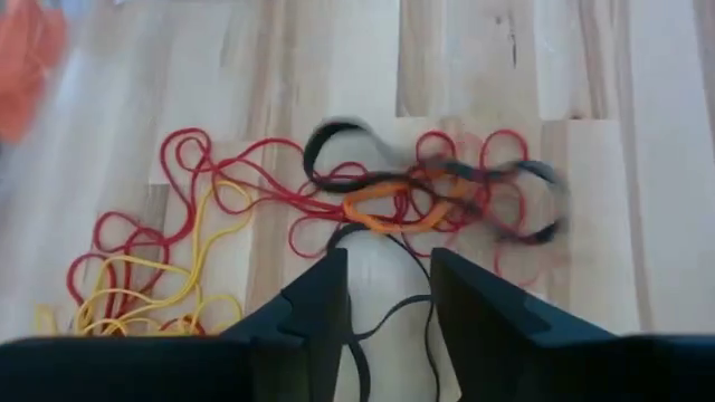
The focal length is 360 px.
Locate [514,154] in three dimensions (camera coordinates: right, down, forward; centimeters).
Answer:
(9.3, -3.0, 21.8)

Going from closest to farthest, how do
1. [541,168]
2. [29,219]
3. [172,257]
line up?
1. [541,168]
2. [172,257]
3. [29,219]

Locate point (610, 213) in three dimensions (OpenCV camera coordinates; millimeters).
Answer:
(141, 5, 201)

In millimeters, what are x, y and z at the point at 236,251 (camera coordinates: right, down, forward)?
(-81, 31, 237)

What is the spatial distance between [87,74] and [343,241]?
0.856 ft

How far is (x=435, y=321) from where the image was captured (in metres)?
0.205

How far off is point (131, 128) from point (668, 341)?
1.062 feet

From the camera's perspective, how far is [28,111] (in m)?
0.298

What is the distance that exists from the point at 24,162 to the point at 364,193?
11.03 inches

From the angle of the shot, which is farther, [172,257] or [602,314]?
[172,257]

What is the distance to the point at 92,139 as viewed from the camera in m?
0.280

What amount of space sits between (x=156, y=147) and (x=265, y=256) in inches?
4.80

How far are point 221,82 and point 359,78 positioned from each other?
0.105 metres

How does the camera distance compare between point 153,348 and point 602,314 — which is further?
point 602,314

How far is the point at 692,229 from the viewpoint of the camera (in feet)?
0.631

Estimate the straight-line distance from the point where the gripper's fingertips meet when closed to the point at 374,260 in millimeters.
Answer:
111

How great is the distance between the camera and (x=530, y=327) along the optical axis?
0.200ft

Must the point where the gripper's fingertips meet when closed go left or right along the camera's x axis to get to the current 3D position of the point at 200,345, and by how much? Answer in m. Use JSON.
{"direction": "left", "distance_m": 0.025}

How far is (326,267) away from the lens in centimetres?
8.8

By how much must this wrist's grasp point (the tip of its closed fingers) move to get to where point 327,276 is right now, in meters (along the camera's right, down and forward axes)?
(-0.017, -0.003, -0.027)

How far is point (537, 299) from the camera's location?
72 mm

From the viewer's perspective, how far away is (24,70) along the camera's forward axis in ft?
1.014

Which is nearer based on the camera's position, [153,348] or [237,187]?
[153,348]

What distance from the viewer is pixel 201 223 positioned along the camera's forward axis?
247 millimetres

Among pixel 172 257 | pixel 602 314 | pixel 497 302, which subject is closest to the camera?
pixel 497 302

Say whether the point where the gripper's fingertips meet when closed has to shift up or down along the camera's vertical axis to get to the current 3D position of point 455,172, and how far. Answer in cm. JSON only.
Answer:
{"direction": "up", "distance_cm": 3.8}

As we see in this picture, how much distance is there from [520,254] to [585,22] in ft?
0.507
